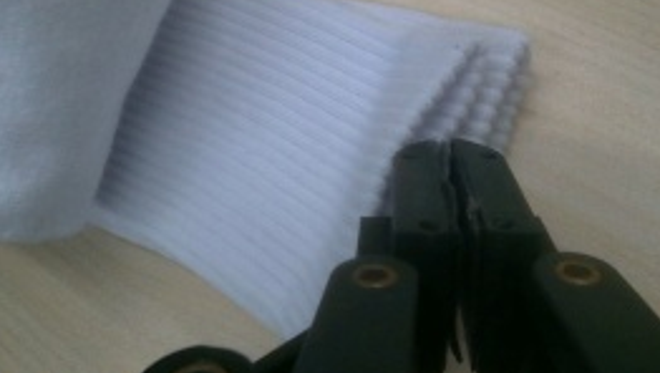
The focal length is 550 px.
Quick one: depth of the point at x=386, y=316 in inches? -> I'd say 2.4 inches.
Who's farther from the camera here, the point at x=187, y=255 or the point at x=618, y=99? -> The point at x=187, y=255 is further away.
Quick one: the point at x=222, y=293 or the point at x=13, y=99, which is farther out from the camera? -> Probably the point at x=222, y=293.
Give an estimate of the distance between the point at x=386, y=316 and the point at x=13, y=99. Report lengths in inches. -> My estimate is 3.5 inches.
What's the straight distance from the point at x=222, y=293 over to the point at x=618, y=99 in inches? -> About 4.0 inches, straight-line.
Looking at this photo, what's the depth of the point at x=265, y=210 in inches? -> Looks like 4.5 inches.
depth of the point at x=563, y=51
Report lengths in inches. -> About 4.5 inches.
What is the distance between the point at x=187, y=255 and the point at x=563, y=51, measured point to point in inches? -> Approximately 4.0 inches.
